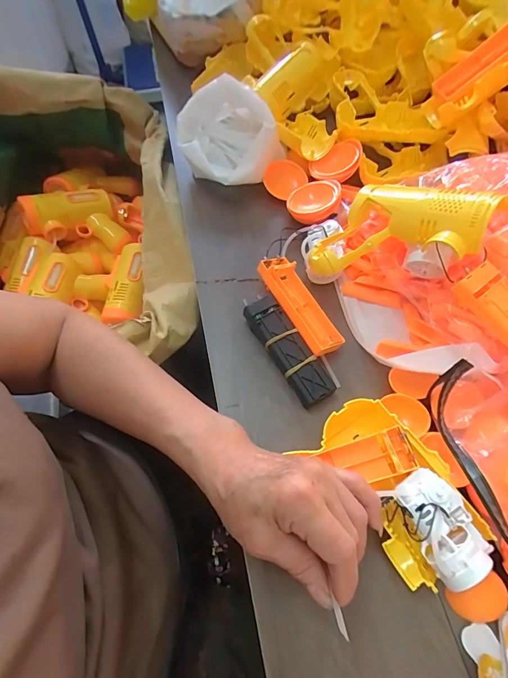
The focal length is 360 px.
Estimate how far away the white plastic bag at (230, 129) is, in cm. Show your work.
Edges: (226, 73), (226, 186)
Real size ≈ 13.6 cm
Size in the image = 186 - 73 = 113 px
Depth = focal length × real size / size in the image = 360 × 13.6 / 113 = 43.3 cm
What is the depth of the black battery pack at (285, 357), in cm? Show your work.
Edges: (255, 300), (324, 400)
Real size ≈ 11.2 cm
Size in the image = √((324 - 255)² + (400 - 300)²) = 121 px
Depth = focal length × real size / size in the image = 360 × 11.2 / 121 = 33.3 cm
